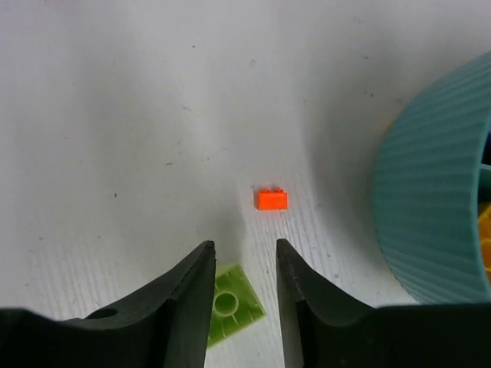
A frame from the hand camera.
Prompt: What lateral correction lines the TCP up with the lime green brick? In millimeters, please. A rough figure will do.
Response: left 5

